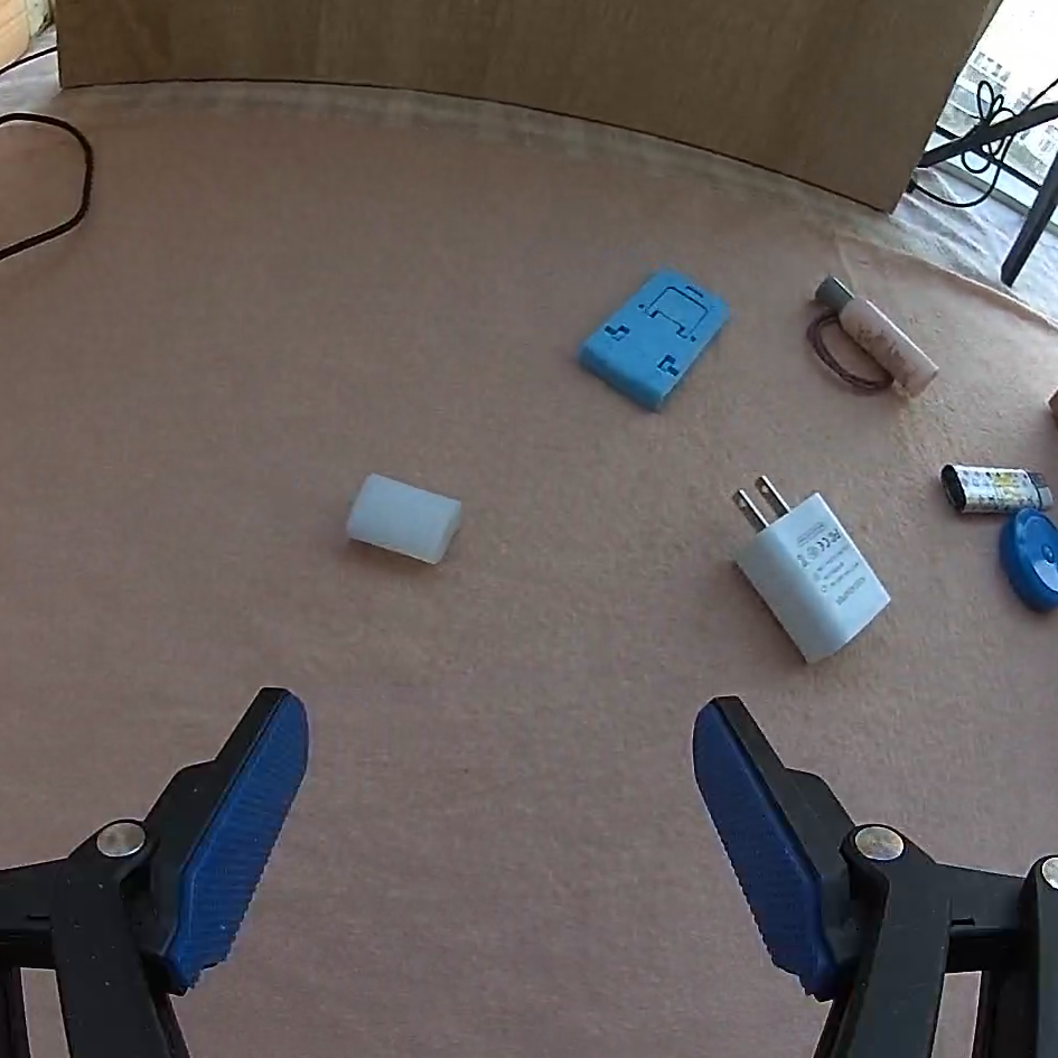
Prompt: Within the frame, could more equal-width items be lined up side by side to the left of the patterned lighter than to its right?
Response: Yes

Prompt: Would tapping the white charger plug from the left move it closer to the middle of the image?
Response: No

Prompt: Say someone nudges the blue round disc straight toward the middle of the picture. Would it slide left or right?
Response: Left

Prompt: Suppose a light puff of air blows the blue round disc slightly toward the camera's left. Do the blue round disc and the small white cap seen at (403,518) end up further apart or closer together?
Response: Closer together

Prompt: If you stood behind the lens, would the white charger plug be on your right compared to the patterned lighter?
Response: No

